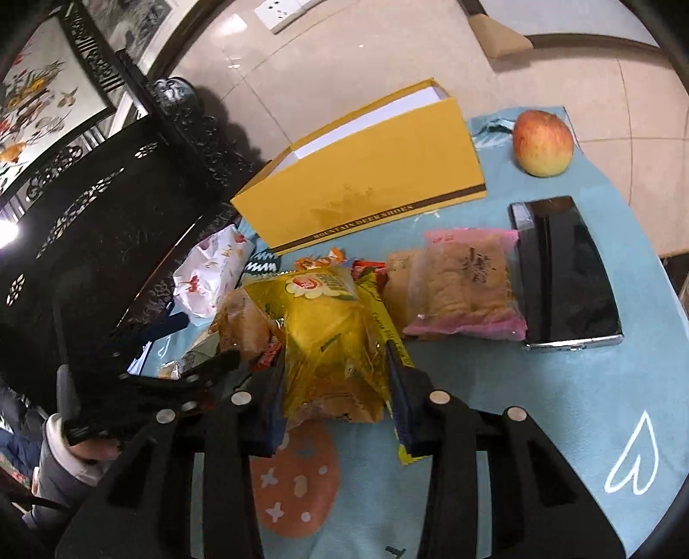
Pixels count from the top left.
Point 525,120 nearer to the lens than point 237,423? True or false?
False
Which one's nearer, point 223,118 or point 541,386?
point 541,386
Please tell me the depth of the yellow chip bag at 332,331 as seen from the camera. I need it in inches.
5.0
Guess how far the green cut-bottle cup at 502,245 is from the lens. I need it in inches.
No green cut-bottle cup visible
